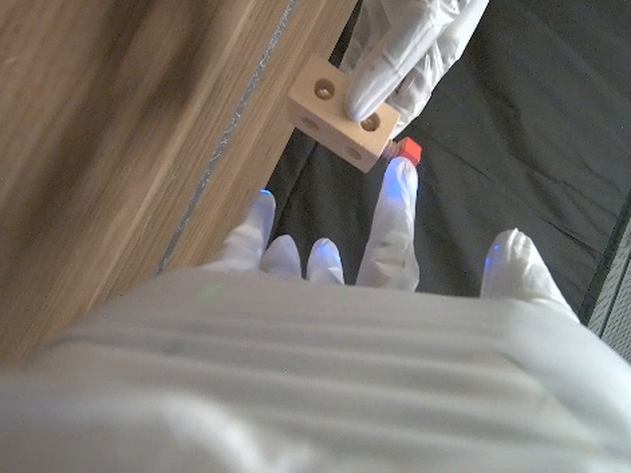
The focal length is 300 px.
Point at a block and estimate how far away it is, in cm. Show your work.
Pixel: (338, 113)
Edges: (294, 82), (386, 144)
Apparent size = sqrt((386 - 294)**2 + (144 - 82)**2) = 111 px
Physical size ~ 5.8 cm
Depth = focal length * physical size / apparent size = 300 * 5.8 / 111 = 15.7 cm
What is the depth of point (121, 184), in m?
0.24
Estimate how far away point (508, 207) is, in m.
0.71
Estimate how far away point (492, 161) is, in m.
0.70
